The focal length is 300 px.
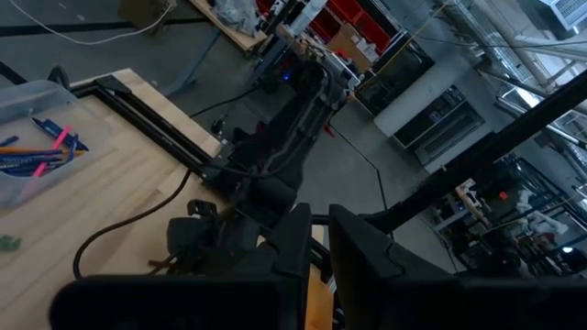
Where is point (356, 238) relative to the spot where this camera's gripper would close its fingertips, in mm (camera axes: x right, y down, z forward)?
(6, -1, -33)

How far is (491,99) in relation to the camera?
5.328m

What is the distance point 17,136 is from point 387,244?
25.28 inches

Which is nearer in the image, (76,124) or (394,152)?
(76,124)

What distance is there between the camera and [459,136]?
18.497 feet

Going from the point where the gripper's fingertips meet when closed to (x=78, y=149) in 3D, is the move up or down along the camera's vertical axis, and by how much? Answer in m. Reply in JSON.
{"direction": "up", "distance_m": 0.052}

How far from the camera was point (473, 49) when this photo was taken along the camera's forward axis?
5155 mm

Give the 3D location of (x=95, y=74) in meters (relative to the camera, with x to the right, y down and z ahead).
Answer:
(-1.384, -0.645, 2.038)

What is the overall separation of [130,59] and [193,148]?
216.9 centimetres

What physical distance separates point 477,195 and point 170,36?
5.229 meters

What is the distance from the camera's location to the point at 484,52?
16.389ft

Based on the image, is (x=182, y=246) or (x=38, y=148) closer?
(x=182, y=246)

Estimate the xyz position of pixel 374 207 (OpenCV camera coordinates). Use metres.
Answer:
(1.082, 0.546, 4.055)

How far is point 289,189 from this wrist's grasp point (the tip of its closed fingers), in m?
0.336

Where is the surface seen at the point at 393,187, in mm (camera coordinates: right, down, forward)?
(1703, 346, 5180)

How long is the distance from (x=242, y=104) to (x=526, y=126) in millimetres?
2906

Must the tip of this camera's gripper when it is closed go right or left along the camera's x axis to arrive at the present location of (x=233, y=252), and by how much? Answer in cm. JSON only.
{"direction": "left", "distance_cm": 9.2}

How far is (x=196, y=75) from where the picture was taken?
302.8cm

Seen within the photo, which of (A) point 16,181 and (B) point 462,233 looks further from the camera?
(B) point 462,233

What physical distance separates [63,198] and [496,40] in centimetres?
535.4

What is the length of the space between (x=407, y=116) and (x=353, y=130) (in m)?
1.182

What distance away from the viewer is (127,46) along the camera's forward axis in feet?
8.294

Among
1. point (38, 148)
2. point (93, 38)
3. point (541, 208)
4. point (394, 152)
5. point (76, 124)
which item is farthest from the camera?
point (394, 152)

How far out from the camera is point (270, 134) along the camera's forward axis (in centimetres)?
63.4

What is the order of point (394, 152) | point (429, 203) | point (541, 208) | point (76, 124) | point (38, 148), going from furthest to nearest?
point (394, 152)
point (541, 208)
point (429, 203)
point (76, 124)
point (38, 148)

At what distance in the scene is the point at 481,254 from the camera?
15.380ft

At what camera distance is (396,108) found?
5.852 meters
